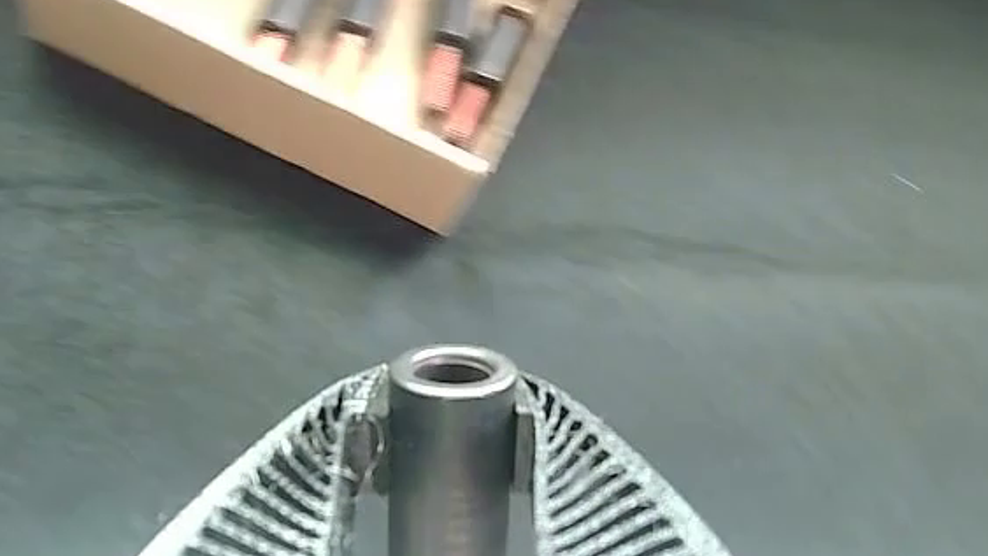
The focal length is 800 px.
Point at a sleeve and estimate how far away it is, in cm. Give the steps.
Position in the image: (451, 469)
Edge pixels: (386, 475), (512, 482)
Span in the image = √((512 - 386)² + (482 - 475)²) = 126 px
Physical span ≈ 2.0 cm
Distance from the camera = focal length × physical span / span in the image = 800 × 2.0 / 126 = 12.7 cm
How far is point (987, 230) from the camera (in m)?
0.410
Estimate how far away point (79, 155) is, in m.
0.260
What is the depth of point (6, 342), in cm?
22.6
